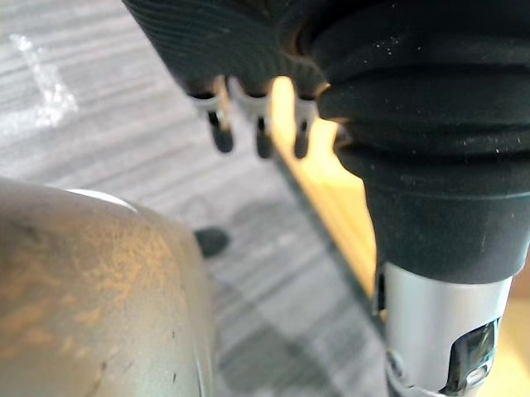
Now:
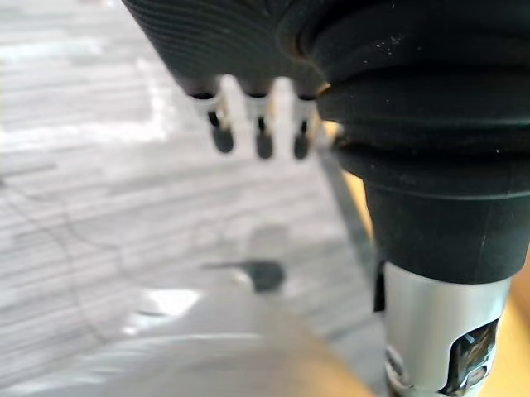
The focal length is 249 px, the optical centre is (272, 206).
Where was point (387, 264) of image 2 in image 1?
on the gripper
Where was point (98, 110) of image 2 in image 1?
out of view
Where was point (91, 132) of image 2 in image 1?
out of view
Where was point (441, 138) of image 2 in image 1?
on the gripper
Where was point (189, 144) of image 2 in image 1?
[91, 122]
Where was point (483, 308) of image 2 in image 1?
on the gripper
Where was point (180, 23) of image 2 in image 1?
on the gripper
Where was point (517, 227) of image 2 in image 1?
on the gripper
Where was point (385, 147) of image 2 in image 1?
on the gripper
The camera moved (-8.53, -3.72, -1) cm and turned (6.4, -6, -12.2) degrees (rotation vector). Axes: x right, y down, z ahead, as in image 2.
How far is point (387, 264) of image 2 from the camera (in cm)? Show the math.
In image 1: it moves with the camera, so can't triangulate
Estimated depth ≈ 6.5 cm
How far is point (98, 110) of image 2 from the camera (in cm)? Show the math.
In image 1: out of view, so can't triangulate
Estimated depth ≈ 56.7 cm
